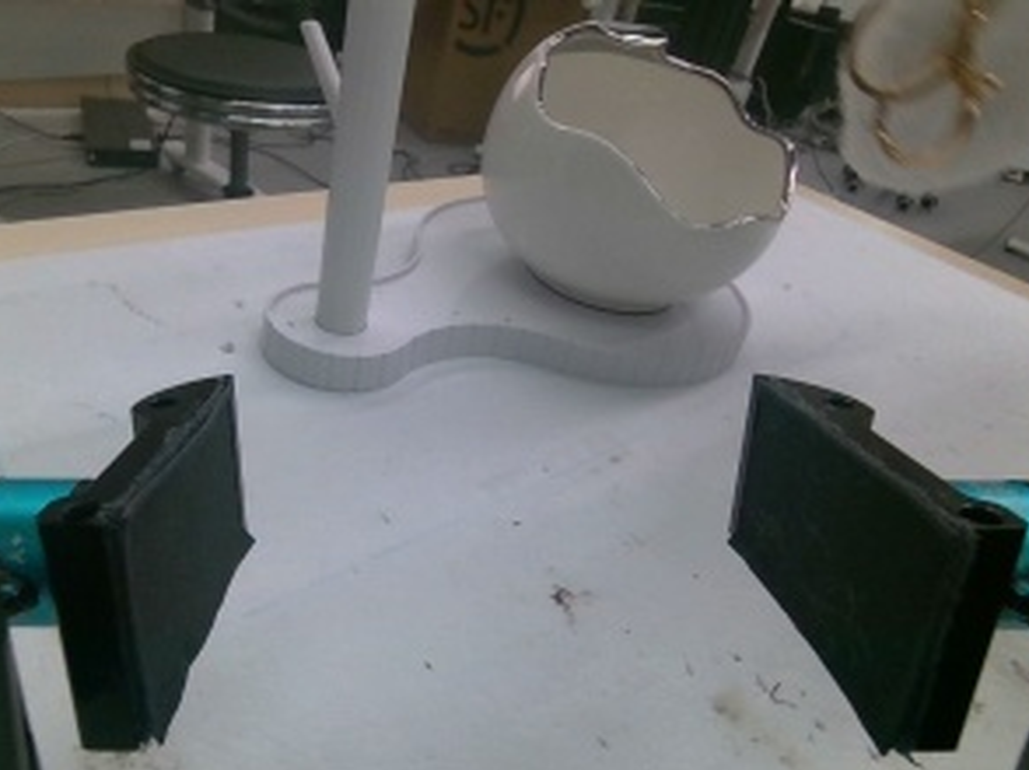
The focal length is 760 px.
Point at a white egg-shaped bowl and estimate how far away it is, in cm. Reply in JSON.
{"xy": [638, 176], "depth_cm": 28.4}
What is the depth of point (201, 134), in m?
2.003
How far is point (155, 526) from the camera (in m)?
0.078
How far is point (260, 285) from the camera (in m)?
0.334
